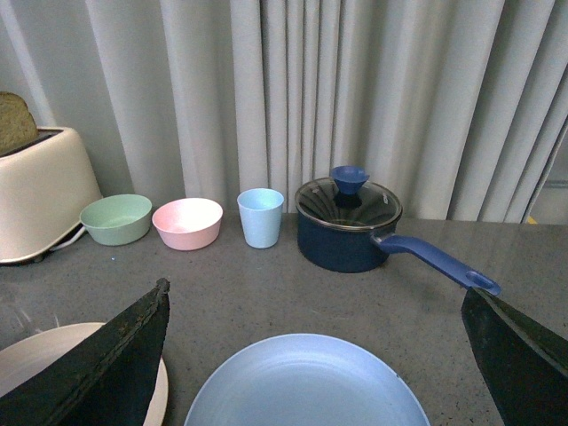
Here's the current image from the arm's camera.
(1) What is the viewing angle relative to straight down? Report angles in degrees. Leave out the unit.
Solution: 60
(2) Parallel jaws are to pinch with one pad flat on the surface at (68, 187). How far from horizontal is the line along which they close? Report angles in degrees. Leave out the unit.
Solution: 4
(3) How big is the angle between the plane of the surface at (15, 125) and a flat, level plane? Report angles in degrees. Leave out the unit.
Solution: 84
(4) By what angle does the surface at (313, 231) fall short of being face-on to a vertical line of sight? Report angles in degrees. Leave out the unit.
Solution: 85
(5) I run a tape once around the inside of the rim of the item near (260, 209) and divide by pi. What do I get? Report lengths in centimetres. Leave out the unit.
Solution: 7.2
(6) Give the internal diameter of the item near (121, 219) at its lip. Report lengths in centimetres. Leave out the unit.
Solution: 10.2
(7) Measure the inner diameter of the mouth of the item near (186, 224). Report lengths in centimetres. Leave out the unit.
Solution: 10.7
